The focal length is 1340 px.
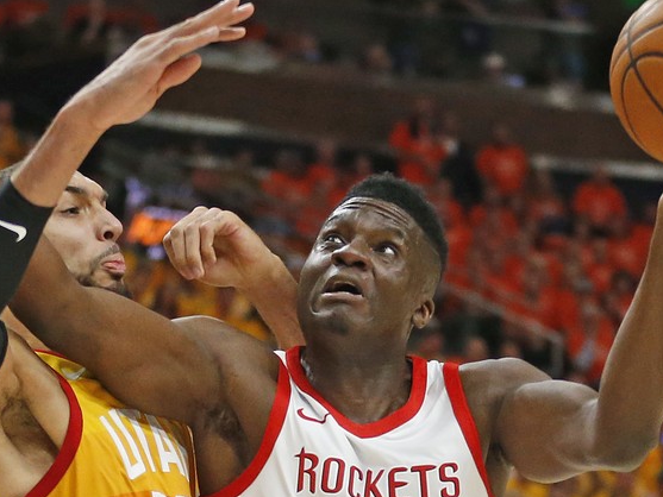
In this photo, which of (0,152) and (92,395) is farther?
(0,152)

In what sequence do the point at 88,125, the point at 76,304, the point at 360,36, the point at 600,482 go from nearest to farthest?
the point at 88,125, the point at 76,304, the point at 600,482, the point at 360,36

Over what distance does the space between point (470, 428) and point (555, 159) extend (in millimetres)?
13688

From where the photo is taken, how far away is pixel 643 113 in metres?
3.18

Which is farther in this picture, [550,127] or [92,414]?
[550,127]

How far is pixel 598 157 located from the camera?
1709cm

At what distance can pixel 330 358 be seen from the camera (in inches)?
140

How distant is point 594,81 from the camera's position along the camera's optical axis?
1666cm

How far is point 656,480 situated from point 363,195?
748 centimetres

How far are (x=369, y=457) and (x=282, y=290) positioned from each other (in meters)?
0.76

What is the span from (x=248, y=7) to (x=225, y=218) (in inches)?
38.0

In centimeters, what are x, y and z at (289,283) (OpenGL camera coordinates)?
(-12, -10, -397)

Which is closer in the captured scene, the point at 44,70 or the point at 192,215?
the point at 192,215

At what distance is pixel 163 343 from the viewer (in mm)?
3279

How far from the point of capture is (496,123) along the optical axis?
16458 mm

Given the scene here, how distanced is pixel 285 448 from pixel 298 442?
4cm

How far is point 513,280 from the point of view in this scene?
1326 cm

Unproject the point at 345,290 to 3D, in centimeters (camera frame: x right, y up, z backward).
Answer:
(4, -11, -355)

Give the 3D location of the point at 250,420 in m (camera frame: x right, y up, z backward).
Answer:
(-0.20, -0.43, -3.37)

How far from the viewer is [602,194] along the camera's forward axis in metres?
15.4

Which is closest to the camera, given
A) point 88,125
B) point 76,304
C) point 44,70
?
point 88,125

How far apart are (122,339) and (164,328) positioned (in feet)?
0.40

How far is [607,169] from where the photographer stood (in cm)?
1695
